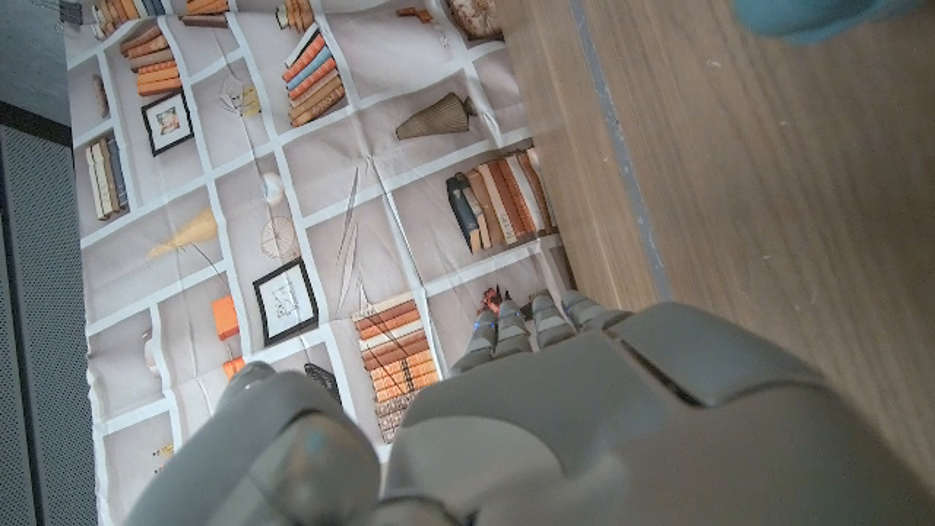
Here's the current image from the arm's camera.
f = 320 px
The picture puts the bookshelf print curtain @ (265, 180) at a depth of 0.567 m.
